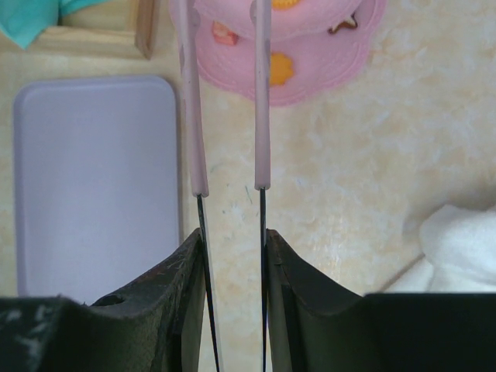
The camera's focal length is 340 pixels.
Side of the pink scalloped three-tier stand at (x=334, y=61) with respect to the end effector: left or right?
right

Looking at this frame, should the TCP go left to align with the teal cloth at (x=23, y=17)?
yes

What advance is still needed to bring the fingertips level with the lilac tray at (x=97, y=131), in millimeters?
264 mm

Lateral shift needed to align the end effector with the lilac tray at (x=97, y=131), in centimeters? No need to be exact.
left: 19 cm

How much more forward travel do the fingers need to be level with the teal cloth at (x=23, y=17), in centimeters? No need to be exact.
33 cm

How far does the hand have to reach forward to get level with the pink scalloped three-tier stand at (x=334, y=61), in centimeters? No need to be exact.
31 cm

